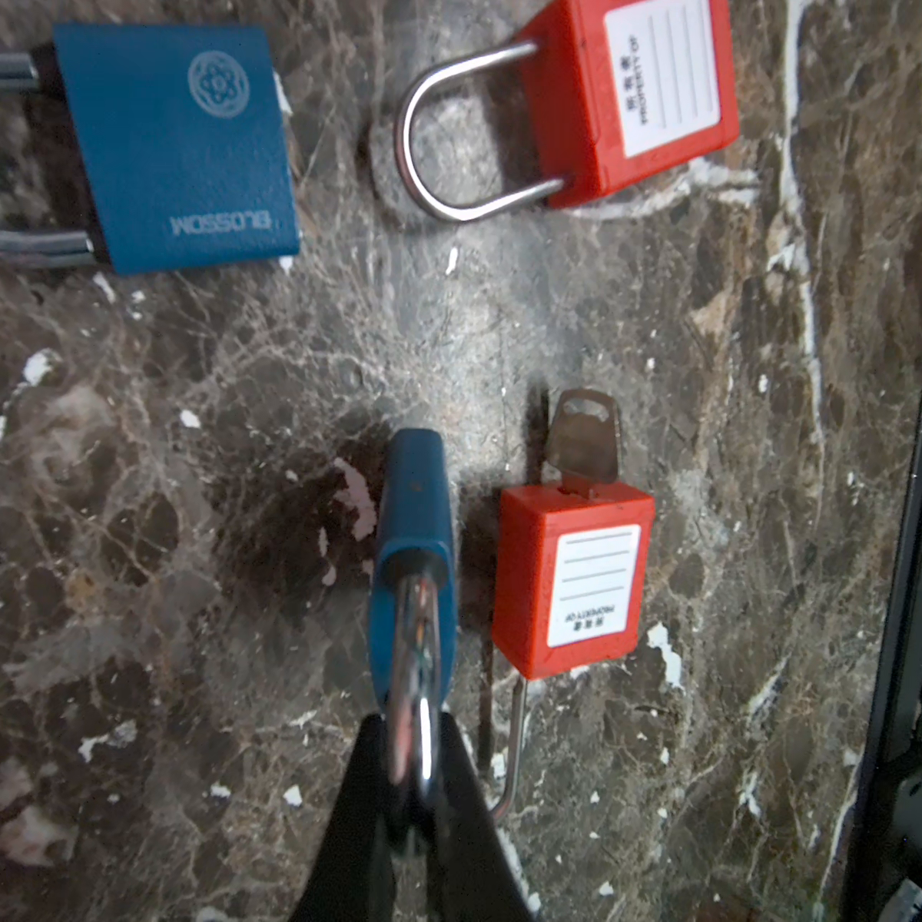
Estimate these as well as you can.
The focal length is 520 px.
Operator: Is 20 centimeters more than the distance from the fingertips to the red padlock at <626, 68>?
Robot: Yes
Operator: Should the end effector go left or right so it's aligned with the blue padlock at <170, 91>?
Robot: Left
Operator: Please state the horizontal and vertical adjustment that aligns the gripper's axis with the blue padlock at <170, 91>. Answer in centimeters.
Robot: Left by 3.9 centimeters, then up by 9.9 centimeters
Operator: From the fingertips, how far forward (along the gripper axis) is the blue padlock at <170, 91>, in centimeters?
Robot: 4.4 centimeters
